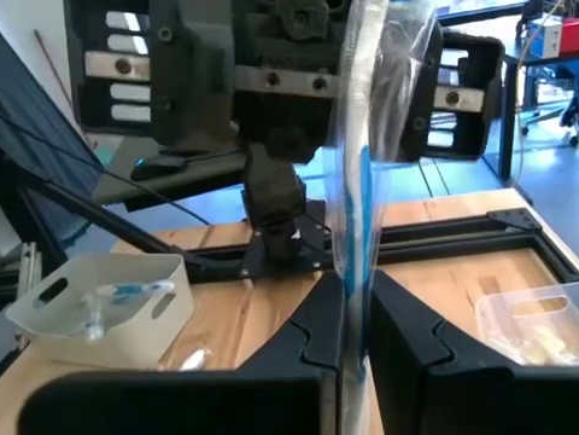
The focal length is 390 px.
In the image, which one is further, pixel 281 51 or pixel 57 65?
pixel 57 65

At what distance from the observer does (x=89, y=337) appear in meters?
0.456

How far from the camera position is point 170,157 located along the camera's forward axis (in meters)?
0.939

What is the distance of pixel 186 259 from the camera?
62.2 centimetres

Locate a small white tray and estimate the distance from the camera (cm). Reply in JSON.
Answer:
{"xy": [101, 306], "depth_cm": 50.8}

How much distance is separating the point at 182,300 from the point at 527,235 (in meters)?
0.493

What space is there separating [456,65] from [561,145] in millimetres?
3322

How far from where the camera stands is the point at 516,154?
2.769 m

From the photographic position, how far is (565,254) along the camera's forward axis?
19.27 inches

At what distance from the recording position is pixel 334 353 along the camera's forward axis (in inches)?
2.44

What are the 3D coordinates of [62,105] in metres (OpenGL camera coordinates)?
(-1.899, 0.936, -3.404)

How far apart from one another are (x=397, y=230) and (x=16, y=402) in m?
0.551

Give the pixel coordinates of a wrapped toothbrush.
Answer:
[357, 181]

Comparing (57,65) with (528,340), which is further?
(57,65)

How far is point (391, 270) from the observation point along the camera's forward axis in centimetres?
56.0

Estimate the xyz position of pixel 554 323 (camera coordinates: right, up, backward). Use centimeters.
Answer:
(28.7, -11.5, -39.8)

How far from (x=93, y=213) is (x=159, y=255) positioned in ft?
0.408

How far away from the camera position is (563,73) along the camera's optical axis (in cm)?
257.1

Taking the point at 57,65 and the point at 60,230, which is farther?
the point at 57,65
